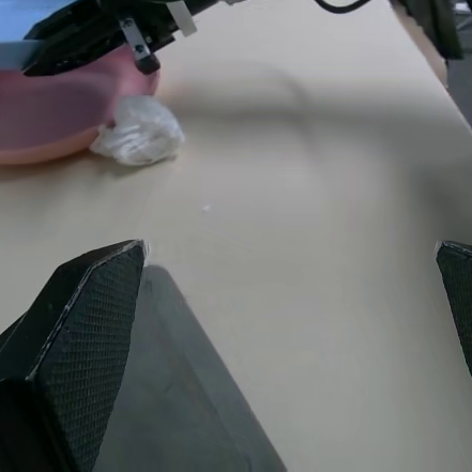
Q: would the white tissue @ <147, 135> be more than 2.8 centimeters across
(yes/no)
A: Yes
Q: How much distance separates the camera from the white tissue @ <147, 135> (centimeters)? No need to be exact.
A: 30
